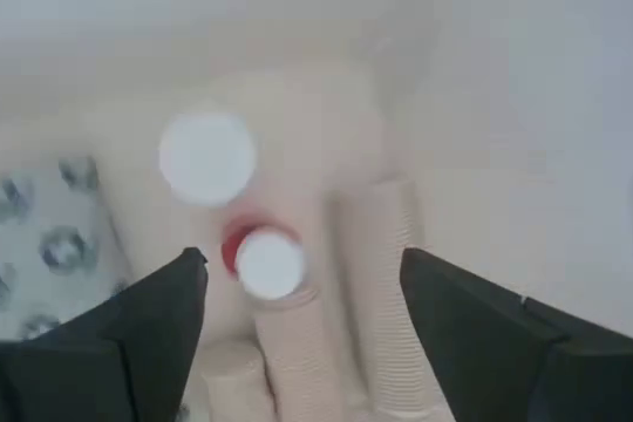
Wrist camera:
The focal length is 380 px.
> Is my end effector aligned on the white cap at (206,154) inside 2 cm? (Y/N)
N
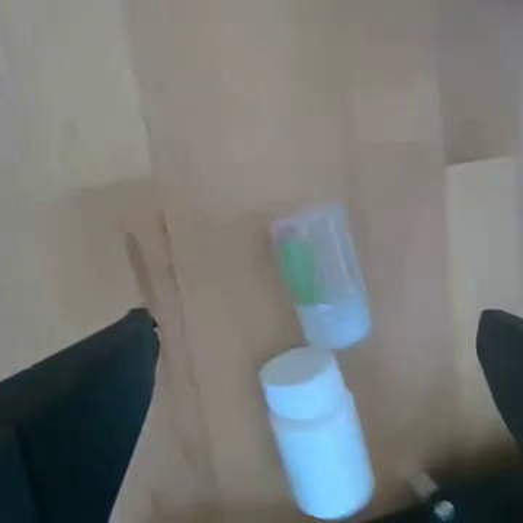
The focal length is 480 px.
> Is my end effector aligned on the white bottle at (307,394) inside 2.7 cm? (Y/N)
N
